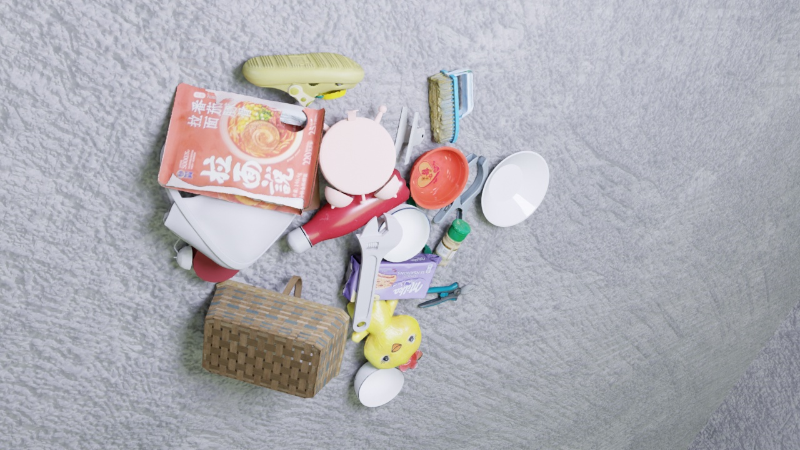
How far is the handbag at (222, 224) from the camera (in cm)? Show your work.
Endpoints: (165, 189), (295, 216)
Actual size ≈ 21.2 cm
Apparent size = √((295 - 165)² + (216 - 189)²) = 133 px
Focal length ≈ 570 px
Depth = focal length × actual size / apparent size = 570 × 21.2 / 133 = 90.9 cm
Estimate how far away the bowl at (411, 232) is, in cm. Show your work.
Endpoints: (404, 202), (404, 261)
Actual size ≈ 11.5 cm
Apparent size = 261 - 202 = 59 px
Depth = focal length × actual size / apparent size = 570 × 11.5 / 59 = 111.1 cm
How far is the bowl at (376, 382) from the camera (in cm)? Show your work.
Endpoints: (354, 383), (403, 383)
Actual size ≈ 11.2 cm
Apparent size = 403 - 354 = 49 px
Depth = focal length × actual size / apparent size = 570 × 11.2 / 49 = 130.3 cm
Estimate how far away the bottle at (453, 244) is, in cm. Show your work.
Endpoints: (467, 222), (439, 264)
Actual size ≈ 10.6 cm
Apparent size = √((467 - 439)² + (264 - 222)²) = 50 px
Depth = focal length × actual size / apparent size = 570 × 10.6 / 50 = 120.8 cm
